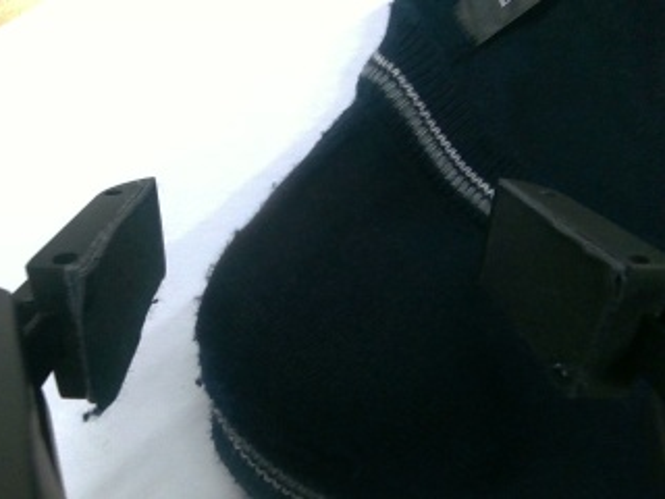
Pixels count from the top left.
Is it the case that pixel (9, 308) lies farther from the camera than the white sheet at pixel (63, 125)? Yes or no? No.
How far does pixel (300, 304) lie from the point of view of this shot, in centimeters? Seen from the camera, pixel (300, 304) lies at a depth of 12.3cm.
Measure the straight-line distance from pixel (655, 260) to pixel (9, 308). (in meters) As the crow flies, pixel (655, 260) to pixel (9, 308) is 0.103m.
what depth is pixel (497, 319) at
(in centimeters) The depth of pixel (497, 319) is 12.5cm.
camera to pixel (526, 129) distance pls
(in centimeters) The depth of pixel (526, 129) is 14.9cm.
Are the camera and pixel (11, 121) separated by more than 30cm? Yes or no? No.
